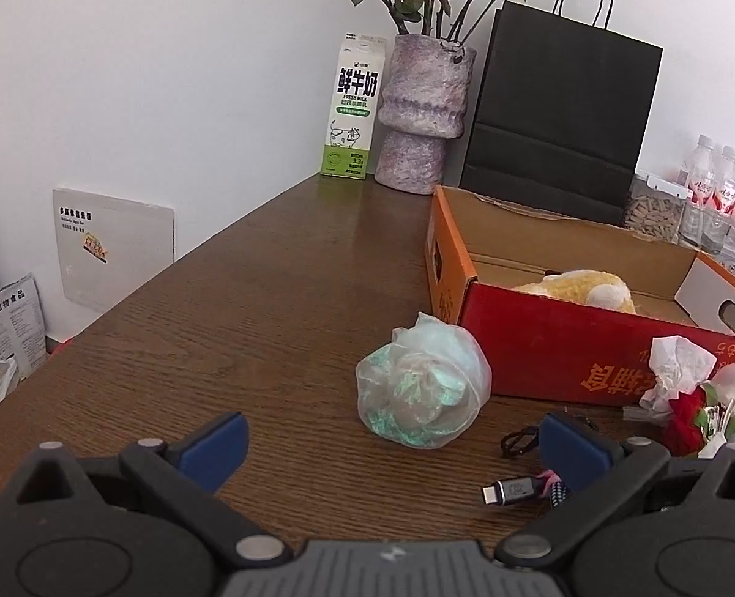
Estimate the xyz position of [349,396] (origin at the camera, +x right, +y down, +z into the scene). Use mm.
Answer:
(-11, 54, 251)

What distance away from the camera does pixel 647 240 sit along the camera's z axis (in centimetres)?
43.6

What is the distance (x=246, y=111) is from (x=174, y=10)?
0.289m

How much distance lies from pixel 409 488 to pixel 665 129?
767 millimetres

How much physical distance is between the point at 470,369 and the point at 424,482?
5.8 centimetres

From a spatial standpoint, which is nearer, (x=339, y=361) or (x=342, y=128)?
(x=339, y=361)

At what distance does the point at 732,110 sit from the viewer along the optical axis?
0.579m

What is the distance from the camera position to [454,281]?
0.882 ft

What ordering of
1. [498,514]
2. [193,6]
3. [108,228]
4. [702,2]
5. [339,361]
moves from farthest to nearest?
[108,228]
[193,6]
[702,2]
[339,361]
[498,514]

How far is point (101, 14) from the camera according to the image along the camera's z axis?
75.9 centimetres

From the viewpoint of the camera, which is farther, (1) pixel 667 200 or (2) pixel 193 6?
(2) pixel 193 6

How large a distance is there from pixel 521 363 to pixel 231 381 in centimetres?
16.5

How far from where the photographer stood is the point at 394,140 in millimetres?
669

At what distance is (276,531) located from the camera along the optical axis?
167 millimetres

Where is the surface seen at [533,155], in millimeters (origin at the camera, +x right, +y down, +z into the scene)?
(242, -211, 617)

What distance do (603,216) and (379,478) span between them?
0.588 meters

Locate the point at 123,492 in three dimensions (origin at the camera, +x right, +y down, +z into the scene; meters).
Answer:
(-0.054, 0.042, 0.083)

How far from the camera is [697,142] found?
626 millimetres

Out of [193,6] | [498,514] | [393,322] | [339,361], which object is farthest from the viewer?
[193,6]

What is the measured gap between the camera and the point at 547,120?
593 mm

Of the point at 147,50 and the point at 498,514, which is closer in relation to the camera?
the point at 498,514

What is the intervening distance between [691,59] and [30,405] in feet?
3.155

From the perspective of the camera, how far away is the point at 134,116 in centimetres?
84.7
